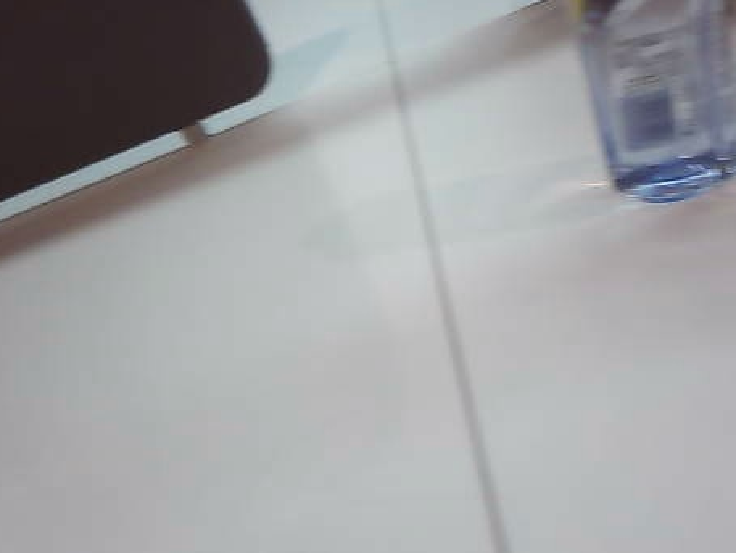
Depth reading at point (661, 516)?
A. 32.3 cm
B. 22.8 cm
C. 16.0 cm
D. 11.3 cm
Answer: B.
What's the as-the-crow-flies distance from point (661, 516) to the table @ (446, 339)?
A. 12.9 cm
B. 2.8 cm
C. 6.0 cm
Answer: A.
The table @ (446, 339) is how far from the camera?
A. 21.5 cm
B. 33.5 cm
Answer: B.
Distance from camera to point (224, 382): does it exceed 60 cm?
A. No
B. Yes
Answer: A.
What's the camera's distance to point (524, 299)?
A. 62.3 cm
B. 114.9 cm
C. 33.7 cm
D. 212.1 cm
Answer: C.
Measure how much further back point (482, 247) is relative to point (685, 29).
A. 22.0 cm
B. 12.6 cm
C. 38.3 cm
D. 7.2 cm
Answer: D.
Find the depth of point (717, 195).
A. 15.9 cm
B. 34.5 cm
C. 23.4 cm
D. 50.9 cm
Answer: B.
